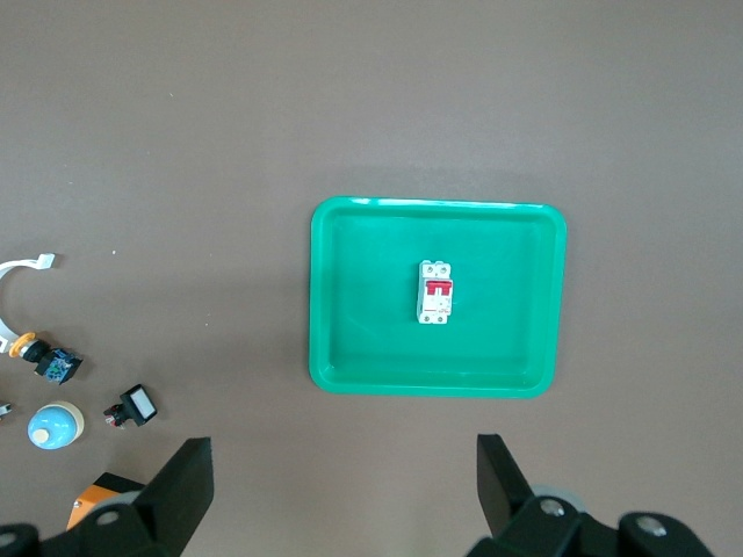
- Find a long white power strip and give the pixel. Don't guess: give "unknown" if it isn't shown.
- unknown
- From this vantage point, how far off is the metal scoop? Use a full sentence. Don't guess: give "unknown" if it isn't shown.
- unknown
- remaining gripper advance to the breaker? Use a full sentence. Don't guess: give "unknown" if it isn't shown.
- In the gripper's forward direction, the gap from the tips to the breaker measures 0.393 meters.
